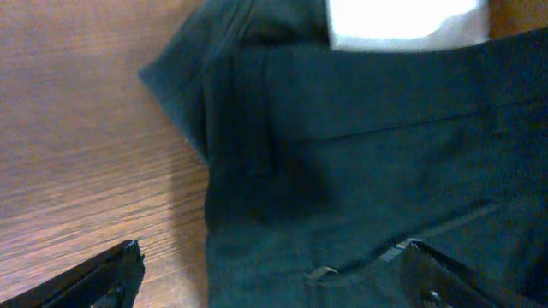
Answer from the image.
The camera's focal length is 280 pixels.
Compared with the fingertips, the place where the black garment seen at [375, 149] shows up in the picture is higher.
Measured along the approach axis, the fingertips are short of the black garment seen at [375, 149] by 9cm.
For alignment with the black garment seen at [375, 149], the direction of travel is right.
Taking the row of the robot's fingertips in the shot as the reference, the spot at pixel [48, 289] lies below it.
